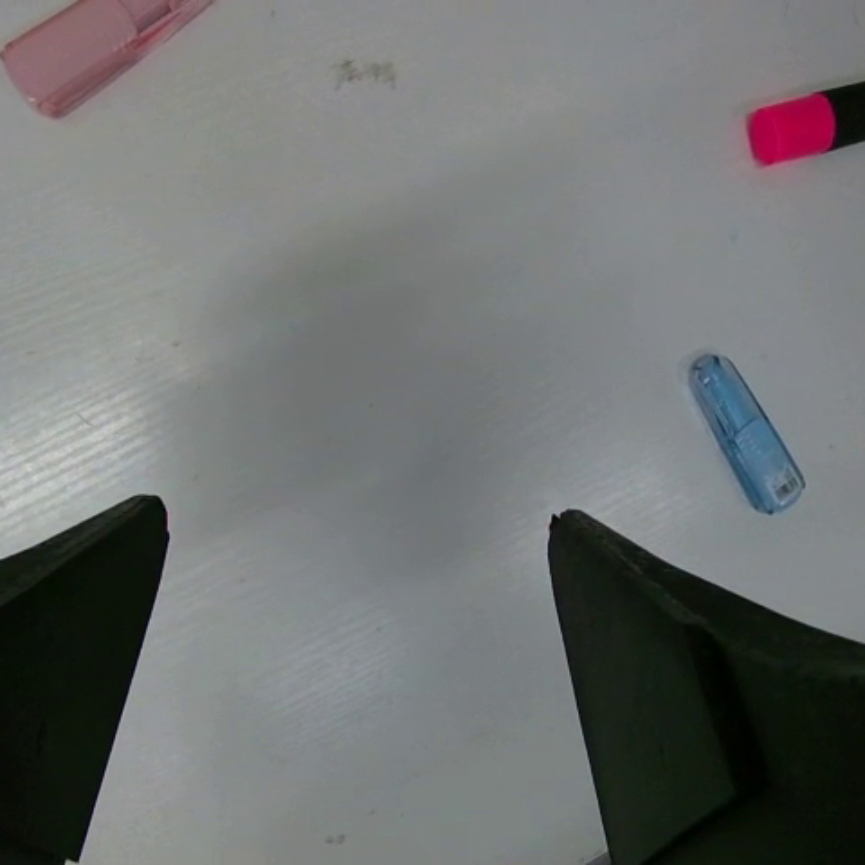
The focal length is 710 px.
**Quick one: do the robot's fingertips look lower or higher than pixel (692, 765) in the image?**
Higher.

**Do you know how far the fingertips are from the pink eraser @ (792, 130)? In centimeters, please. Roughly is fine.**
30 centimetres.

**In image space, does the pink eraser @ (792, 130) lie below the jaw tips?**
No.

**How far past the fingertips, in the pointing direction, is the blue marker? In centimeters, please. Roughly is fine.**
12 centimetres.

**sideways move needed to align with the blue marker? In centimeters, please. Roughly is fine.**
19 centimetres right.

